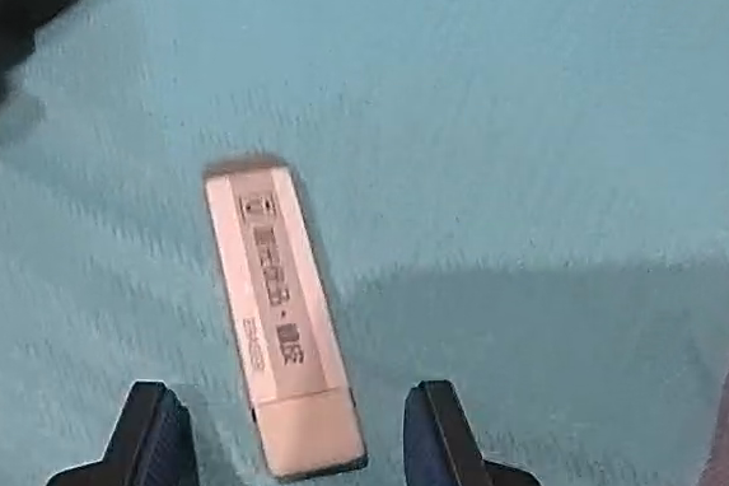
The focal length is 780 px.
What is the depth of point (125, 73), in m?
0.172
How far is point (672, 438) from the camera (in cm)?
11.8
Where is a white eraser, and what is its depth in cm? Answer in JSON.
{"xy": [298, 386], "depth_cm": 12.2}
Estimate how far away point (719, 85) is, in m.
0.160
